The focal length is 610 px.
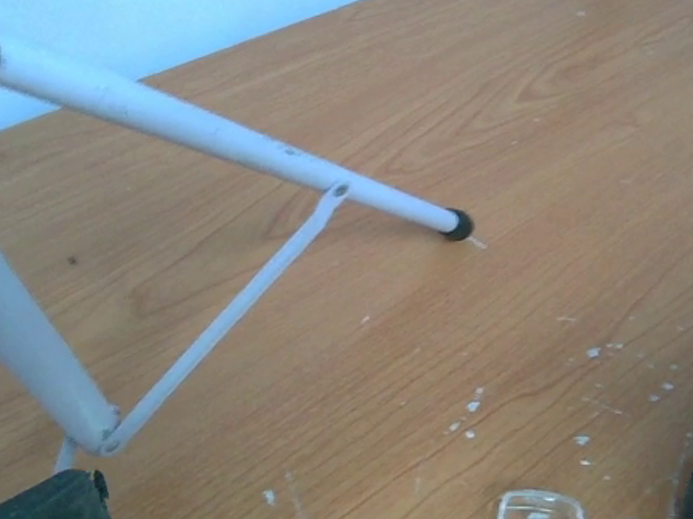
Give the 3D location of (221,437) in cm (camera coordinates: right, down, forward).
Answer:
(-6.4, 9.2, 31.3)

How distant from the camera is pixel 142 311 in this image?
36.1cm

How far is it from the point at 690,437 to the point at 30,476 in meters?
0.340

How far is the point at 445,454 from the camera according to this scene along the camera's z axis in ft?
1.007

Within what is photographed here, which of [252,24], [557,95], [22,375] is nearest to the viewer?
[22,375]

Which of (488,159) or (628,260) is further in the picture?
(488,159)

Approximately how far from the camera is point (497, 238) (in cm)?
39.7

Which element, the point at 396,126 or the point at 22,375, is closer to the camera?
the point at 22,375

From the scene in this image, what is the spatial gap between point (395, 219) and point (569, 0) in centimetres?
33.8

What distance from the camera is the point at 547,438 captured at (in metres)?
0.311

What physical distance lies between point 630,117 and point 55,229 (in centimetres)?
43.0

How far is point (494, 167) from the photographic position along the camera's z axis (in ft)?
1.439

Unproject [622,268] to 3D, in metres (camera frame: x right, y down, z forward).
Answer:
(0.178, 0.005, 0.382)

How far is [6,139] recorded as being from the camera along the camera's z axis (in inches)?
17.78

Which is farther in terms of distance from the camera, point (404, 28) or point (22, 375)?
point (404, 28)

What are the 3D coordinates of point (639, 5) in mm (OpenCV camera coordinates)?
(285, -247, 581)

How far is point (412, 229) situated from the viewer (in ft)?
1.318

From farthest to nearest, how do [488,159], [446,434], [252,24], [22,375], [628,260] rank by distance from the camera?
[252,24] → [488,159] → [628,260] → [446,434] → [22,375]

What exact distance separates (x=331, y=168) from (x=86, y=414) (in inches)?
5.38

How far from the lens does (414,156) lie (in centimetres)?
44.5

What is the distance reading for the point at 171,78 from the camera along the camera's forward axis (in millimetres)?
498

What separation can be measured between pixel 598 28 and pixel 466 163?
23.3 cm

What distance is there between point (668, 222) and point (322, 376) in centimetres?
26.1
